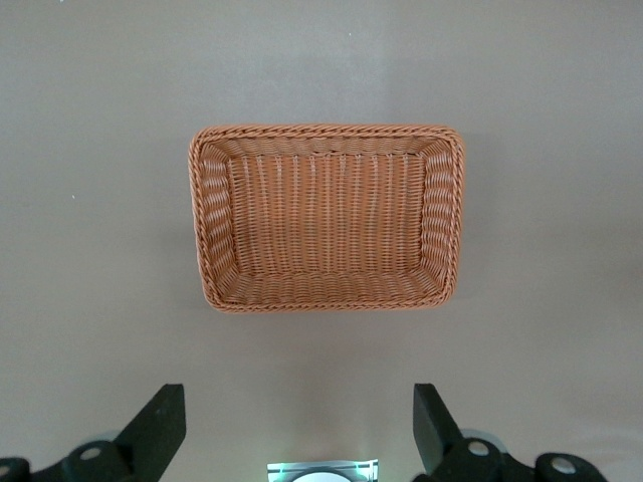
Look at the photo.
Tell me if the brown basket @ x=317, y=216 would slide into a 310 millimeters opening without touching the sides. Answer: Yes.
